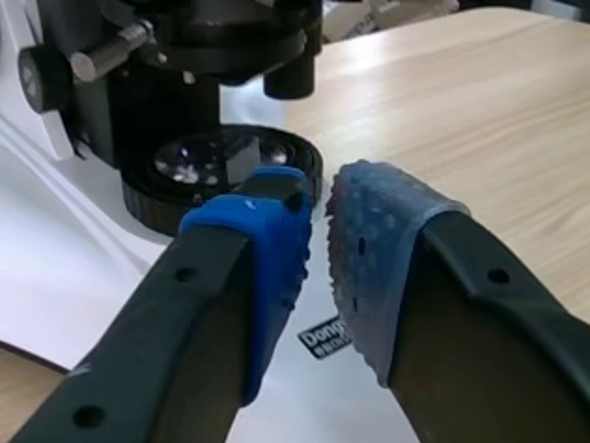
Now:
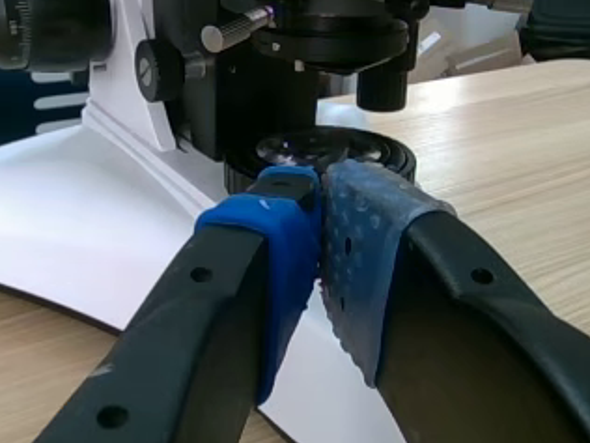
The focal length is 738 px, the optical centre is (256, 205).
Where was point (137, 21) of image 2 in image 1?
[20, 20]
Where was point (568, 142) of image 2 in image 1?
[486, 101]
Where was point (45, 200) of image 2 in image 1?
out of view
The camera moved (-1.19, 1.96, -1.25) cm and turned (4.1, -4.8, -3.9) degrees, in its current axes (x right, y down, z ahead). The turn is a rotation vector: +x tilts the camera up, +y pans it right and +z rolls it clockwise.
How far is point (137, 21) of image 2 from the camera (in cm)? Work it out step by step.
Same point in image 1: (20, 20)
Lens distortion: small
Without the rotation = (20, 20) rotated by (-4.1, 4.8, 3.9) degrees = (100, 66)
Disparity in y = 66 − 21 = 45 px
Pixels from centre = 66 − 205 = -139 px
Depth = (focal length × move down − pixels from centre × move ahead) ÷ disparity = (738 × 1.96 − (-139) × (-1.25)) ÷ 45 = (1446.48 − 173.75) ÷ 45 = 1272.73 ÷ 45 = 28.3 cm
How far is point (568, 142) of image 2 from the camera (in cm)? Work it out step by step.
Same point in image 1: (486, 101)
Lens distortion: small
Without the rotation = (486, 101) rotated by (-4.1, 4.8, 3.9) degrees = (559, 170)
Disparity in y = 170 − 142 = 28 px
Pixels from centre = 170 − 205 = -35 px
Depth = (focal length × move down − pixels from centre × move ahead) ÷ disparity = (738 × 1.96 − (-35) × (-1.25)) ÷ 28 = (1446.48 − 43.75) ÷ 28 = 1402.73 ÷ 28 = 50.1 cm
